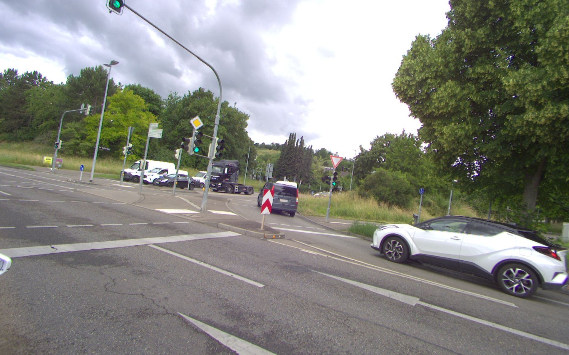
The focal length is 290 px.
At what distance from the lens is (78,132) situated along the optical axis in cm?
4413

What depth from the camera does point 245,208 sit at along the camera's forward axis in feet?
59.3

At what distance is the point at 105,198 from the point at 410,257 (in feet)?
40.4

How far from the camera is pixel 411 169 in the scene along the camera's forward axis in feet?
108

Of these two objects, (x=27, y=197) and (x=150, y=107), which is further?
(x=150, y=107)

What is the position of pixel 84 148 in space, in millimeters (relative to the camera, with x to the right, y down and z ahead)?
(-30204, -5358, 43809)

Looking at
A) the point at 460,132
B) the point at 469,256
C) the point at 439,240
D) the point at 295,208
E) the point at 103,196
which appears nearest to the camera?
the point at 469,256

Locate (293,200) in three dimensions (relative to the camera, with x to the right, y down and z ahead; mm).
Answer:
(449, 866, 17560)

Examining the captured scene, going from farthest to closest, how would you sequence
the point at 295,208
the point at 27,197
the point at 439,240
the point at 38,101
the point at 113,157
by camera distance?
the point at 38,101 → the point at 113,157 → the point at 295,208 → the point at 27,197 → the point at 439,240

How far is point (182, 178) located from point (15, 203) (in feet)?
69.3

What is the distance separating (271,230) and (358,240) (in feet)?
14.1

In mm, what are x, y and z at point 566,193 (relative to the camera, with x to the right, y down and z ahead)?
(9782, 278, 10177)

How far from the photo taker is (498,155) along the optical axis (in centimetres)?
962

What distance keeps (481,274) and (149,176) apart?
96.7 ft

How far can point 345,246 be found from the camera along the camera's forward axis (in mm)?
9484

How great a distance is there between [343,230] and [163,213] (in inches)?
340

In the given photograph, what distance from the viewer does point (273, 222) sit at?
13.2 meters

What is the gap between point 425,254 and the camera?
7471mm

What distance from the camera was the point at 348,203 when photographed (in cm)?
2456

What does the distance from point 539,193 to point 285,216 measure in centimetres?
1185

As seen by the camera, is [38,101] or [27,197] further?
[38,101]

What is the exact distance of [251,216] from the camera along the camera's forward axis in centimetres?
1378

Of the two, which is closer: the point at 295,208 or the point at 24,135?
the point at 295,208
